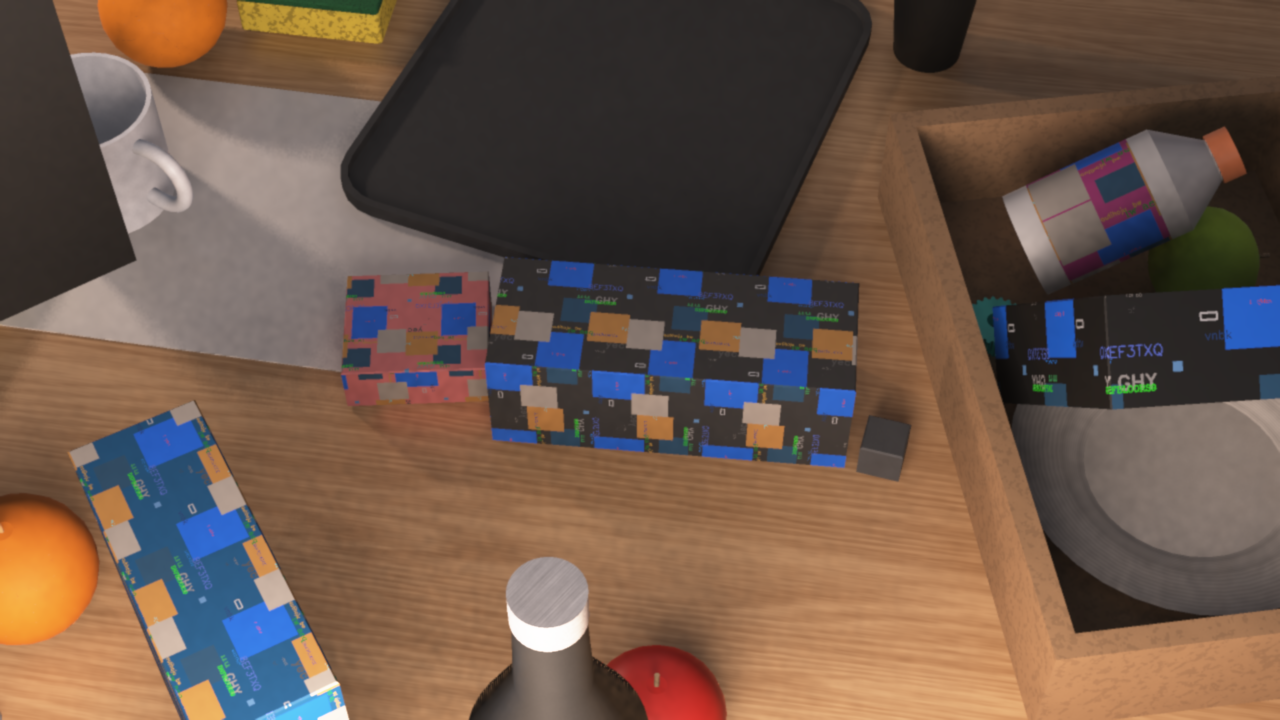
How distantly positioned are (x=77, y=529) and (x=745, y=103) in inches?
20.60

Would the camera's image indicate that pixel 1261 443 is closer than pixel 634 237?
Yes

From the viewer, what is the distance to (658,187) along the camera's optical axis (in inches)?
47.59

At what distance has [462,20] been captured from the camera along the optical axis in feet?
4.282

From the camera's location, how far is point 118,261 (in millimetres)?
1070

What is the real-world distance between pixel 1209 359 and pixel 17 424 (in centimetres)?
66.9

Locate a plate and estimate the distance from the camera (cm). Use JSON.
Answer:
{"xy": [1162, 498], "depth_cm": 105.9}

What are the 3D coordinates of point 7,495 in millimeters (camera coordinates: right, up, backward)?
(-334, -72, -992)

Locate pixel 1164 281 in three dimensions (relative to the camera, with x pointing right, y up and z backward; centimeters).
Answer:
(31.1, 4.7, -111.5)

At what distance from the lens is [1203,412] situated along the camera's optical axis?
1.096m

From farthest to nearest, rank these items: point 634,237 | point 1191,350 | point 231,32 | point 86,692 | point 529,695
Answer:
point 231,32 > point 634,237 > point 86,692 > point 1191,350 > point 529,695

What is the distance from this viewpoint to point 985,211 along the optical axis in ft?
3.930

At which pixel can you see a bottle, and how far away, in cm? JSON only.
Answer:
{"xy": [1119, 202], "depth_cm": 106.9}

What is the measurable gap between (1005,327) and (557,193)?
1.021 feet

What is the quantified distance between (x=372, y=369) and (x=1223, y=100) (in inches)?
21.54

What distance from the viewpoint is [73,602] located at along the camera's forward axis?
97.9 centimetres

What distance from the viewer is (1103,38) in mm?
1300

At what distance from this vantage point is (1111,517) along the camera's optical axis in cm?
105.2

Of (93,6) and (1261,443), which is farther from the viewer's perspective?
(93,6)
